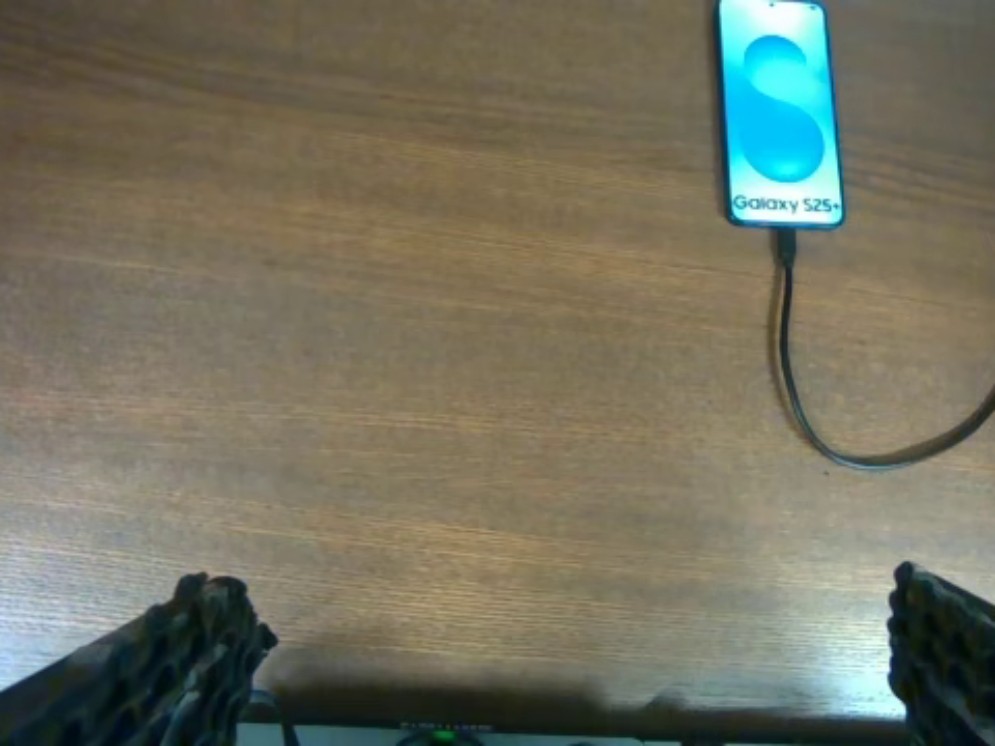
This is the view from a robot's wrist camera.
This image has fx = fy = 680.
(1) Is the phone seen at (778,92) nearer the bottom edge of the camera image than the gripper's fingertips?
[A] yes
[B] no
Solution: [B] no
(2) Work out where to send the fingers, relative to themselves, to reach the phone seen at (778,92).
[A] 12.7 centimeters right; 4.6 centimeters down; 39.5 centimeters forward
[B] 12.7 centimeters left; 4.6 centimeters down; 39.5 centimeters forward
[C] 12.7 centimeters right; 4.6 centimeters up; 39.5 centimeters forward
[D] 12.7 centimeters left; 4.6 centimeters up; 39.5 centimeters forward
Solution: [C] 12.7 centimeters right; 4.6 centimeters up; 39.5 centimeters forward
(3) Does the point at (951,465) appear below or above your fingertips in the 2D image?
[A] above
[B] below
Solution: [A] above
